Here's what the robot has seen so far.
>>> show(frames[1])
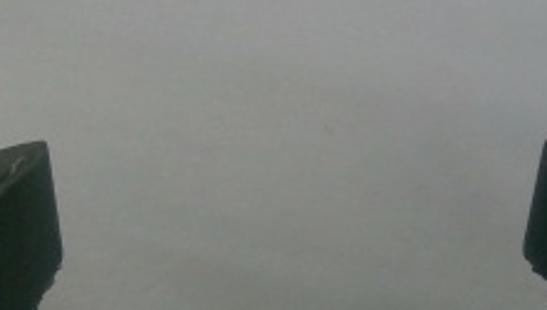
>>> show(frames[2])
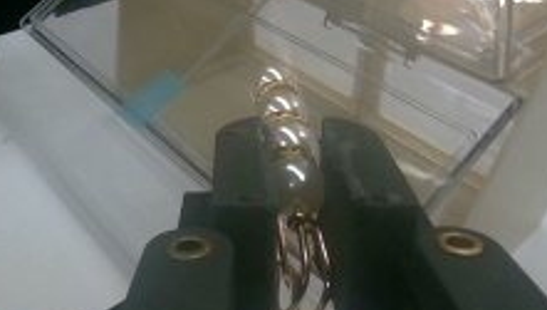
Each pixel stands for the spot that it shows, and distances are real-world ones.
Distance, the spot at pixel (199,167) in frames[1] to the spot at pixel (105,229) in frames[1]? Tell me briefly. ~2.9 cm
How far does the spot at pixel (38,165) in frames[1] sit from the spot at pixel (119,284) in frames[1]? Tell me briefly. 5.1 cm
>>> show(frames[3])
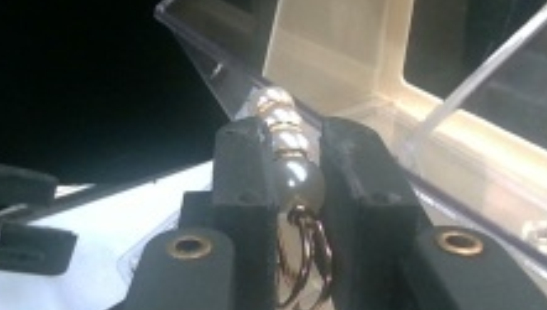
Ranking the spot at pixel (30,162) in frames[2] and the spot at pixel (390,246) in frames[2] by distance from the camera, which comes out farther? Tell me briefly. The spot at pixel (30,162) in frames[2], by depth.
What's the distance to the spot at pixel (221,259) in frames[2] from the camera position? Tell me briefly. 7.1 cm from the camera.
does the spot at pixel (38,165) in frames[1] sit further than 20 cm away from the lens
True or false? false
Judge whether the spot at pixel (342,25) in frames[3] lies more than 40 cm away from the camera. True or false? false
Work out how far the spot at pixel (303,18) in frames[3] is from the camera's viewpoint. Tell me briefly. Estimated at 26.1 cm.
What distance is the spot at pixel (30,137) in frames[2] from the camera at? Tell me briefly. Estimated at 36.6 cm.
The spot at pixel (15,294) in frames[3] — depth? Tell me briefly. Close to 35.1 cm.
